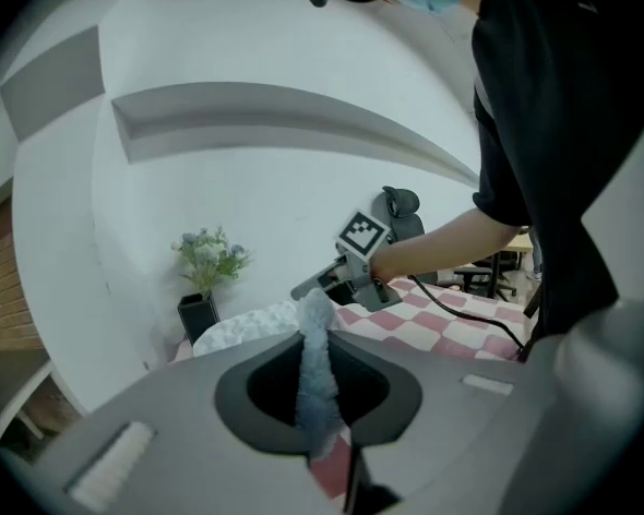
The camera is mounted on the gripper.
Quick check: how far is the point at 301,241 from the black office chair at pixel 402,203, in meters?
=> Approx. 0.525 meters.
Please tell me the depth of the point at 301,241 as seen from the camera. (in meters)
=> Approx. 0.631 meters.
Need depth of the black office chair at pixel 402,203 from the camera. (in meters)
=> Approx. 0.745 meters.
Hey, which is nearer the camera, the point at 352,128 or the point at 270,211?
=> The point at 270,211.
